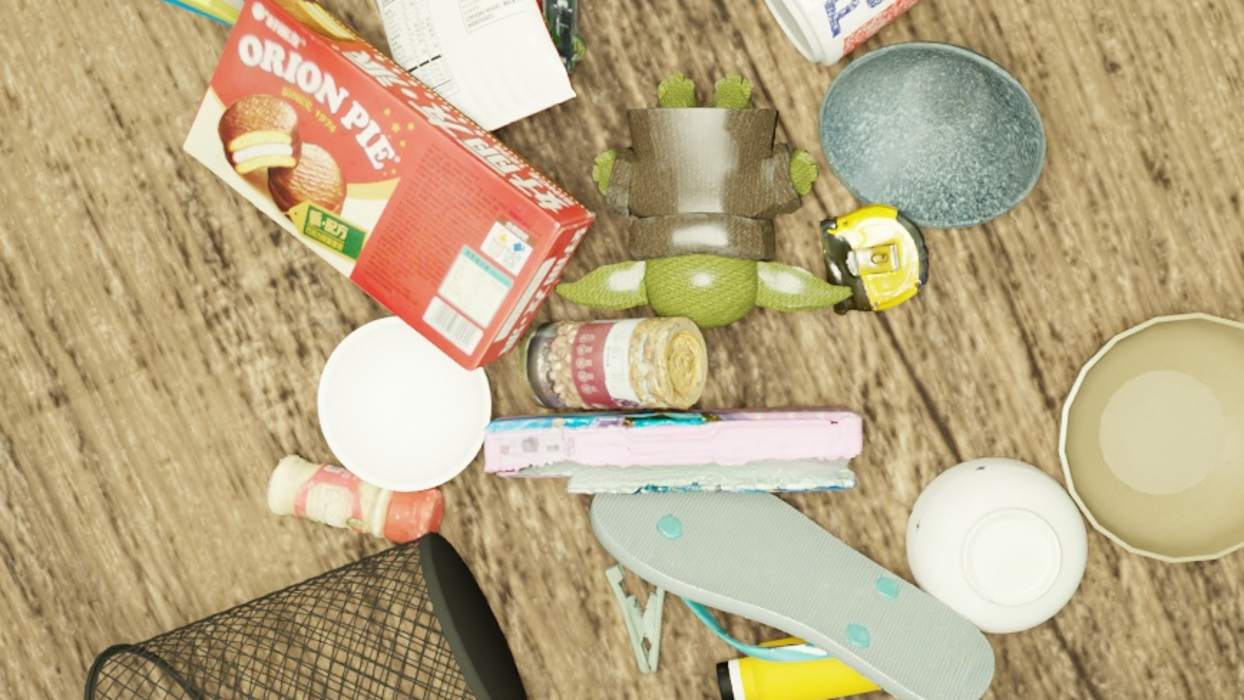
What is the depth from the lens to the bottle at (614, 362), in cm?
81.3
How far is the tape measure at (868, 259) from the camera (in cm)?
82.4
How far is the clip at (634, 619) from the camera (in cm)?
86.6
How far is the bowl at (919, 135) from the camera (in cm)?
79.9
